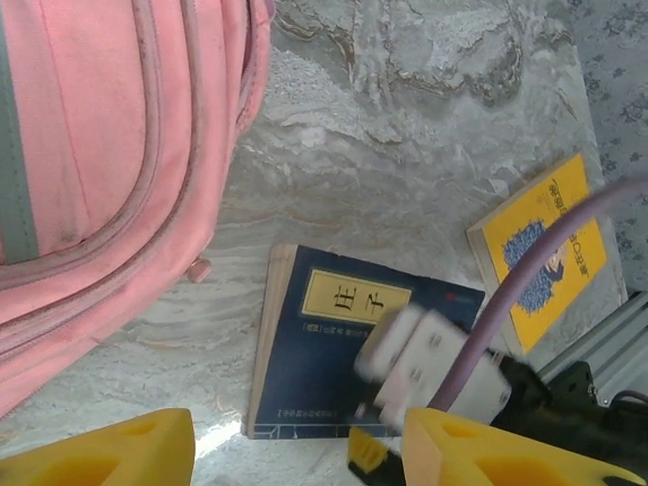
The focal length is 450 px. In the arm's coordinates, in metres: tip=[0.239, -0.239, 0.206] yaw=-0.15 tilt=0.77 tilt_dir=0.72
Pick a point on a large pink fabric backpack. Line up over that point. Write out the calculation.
Large pink fabric backpack: at (71, 141)
Spot straight below the gripper: (122, 359)
Error right in the image: about -0.041 m
Error up in the image: about 0.079 m
Image right, in the arm's axes = (cos(yaw), sin(yaw)) = (cos(-0.15), sin(-0.15)) = (0.989, -0.149)
Image up, in the arm's axes = (-sin(yaw), cos(yaw)) = (0.149, 0.989)
Move = error right * image right + error up * image up = -0.041 * (0.989, -0.149) + 0.079 * (0.149, 0.989) = (-0.029, 0.084) m
Target = tip + move = (0.239, -0.239) + (-0.029, 0.084) = (0.210, -0.155) m
Distance to move = sqrt((-0.029)^2 + 0.084^2) = 0.089 m
Lined up before moving (within 0.02 m)? 0.089 >= 0.02, so no
